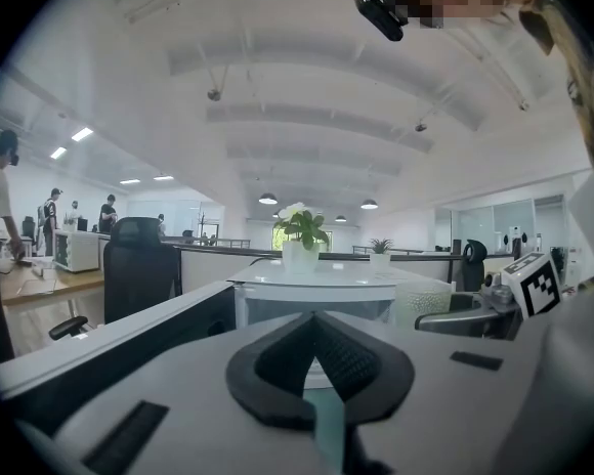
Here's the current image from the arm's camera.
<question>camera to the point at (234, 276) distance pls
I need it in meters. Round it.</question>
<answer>0.27 m.</answer>
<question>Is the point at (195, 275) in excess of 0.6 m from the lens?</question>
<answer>Yes.</answer>
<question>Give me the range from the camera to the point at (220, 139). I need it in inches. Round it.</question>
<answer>132 in.</answer>
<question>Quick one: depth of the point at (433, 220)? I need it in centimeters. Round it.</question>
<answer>326 cm.</answer>
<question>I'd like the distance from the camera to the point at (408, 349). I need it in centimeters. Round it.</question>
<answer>5 cm.</answer>
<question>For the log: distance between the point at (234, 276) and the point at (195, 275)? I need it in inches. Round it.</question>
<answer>27 in.</answer>
